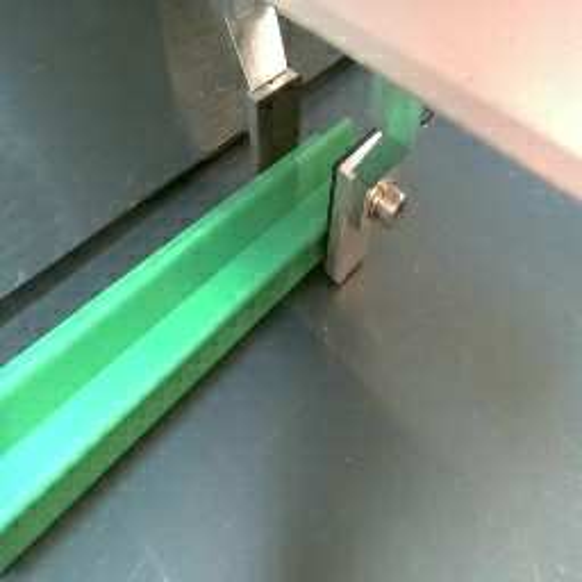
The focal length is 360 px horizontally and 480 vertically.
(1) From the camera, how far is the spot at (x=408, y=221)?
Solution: Its depth is about 15.9 centimetres.
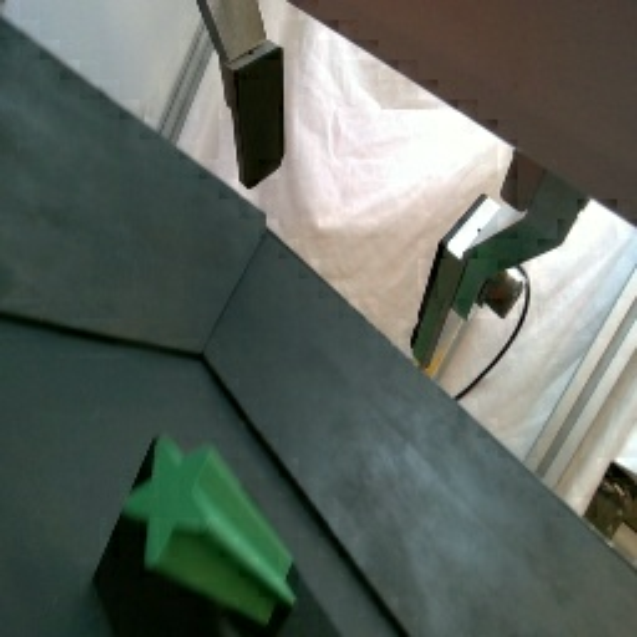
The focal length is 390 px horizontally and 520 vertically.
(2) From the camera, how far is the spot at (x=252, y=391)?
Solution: Its depth is about 48.1 centimetres.
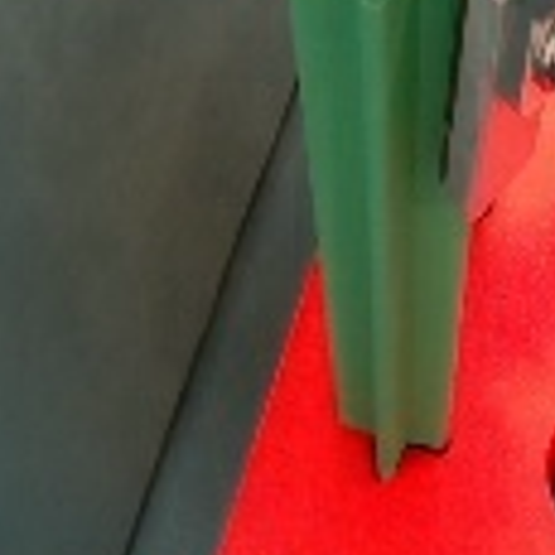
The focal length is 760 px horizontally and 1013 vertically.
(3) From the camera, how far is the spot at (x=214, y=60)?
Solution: Its depth is about 33.9 centimetres.
